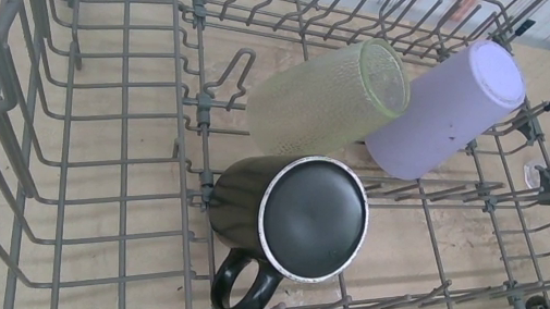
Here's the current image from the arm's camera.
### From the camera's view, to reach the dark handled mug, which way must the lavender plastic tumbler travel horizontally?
left

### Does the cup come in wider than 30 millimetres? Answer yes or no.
yes

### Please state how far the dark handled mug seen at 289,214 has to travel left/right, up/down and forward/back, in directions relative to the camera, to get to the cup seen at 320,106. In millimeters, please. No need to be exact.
right: 20 millimetres, up: 75 millimetres, forward: 45 millimetres

